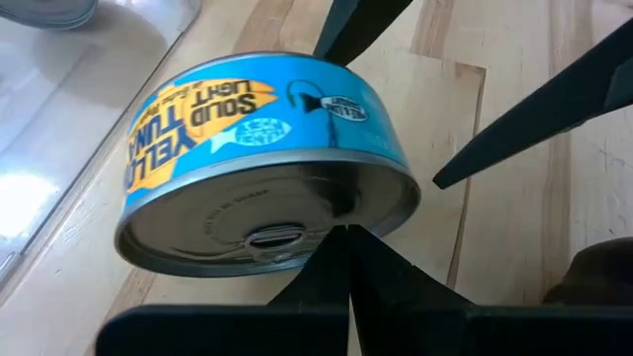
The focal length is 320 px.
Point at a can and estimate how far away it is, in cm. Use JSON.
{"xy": [267, 161], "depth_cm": 6.0}
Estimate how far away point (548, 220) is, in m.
0.139
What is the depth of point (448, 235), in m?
0.138
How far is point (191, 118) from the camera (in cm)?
6.6
